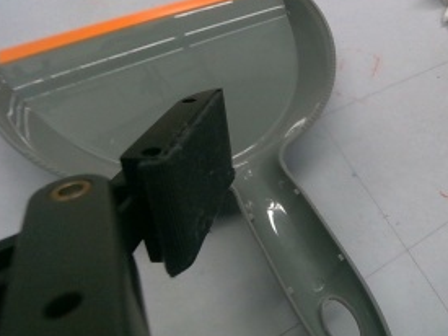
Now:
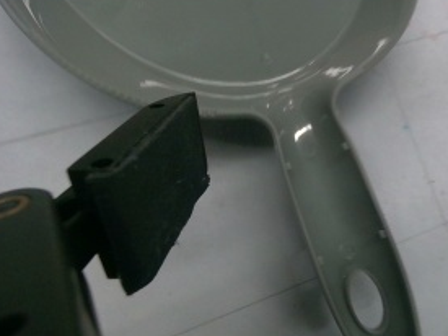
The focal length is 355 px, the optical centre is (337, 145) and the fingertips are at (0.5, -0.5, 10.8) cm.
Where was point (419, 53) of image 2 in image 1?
[352, 114]
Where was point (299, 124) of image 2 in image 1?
[258, 185]
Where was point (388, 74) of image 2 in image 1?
[330, 135]
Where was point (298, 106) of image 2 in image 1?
[256, 173]
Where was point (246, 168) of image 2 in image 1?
[222, 236]
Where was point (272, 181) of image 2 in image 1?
[245, 244]
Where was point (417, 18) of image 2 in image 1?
[345, 89]
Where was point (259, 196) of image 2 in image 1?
[236, 259]
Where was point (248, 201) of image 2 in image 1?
[226, 265]
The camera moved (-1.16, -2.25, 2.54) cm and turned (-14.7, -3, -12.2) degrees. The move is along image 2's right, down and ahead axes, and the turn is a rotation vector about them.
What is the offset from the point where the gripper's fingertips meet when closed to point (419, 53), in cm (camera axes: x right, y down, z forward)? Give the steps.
Same point in image 1: (352, 114)
Lens distortion: small
Corrected for the turn = (352, 114) rotated by (14.7, 3, 12.2) degrees = (389, 25)
Shift in x = 389 - 419 = -30 px
Pixels from centre = 389 - 337 = 52 px
Depth = (focal length * move right - pixels from centre * move ahead) / shift = (355 * (-1.16) - 52 * 2.54) / (-30) = (-411.8 - 132.08) / (-30) = -543.88 / (-30) = 18.1 cm
Right of the camera = (x - centre x) * depth / focal length = (419 - 337) * 18.1 / 355 = 4.2 cm
Down from the camera = (y - centre y) * depth / focal length = (53 - 145) * 18.1 / 355 = -4.7 cm
Offset = (right, down, depth) - fingertips = (4.2, -4.7, 18.1) - (0.5, -0.5, 10.8) = (3.7, -4.2, 7.3) cm
Between the fingers? no
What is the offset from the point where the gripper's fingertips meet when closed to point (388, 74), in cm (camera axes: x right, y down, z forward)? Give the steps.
Same point in image 1: (330, 135)
Lens distortion: small
Corrected for the turn = (330, 135) rotated by (14.7, 3, 12.2) degrees = (361, 42)
Shift in y = 42 - 74 = -32 px
Pixels from centre = 42 - 145 = -103 px
Depth = (focal length * move down - pixels from centre * move ahead) / shift = (355 * (-2.25) - (-103) * 2.54) / (-32) = (-798.75 - (-261.62)) / (-32) = -537.13 / (-32) = 16.8 cm
Right of the camera = (x - centre x) * depth / focal length = (388 - 337) * 16.8 / 355 = 2.4 cm
Down from the camera = (y - centre y) * depth / focal length = (74 - 145) * 16.8 / 355 = -3.4 cm
Offset = (right, down, depth) - fingertips = (2.4, -3.4, 16.8) - (0.5, -0.5, 10.8) = (1.9, -2.9, 6.0) cm
Between the fingers? no
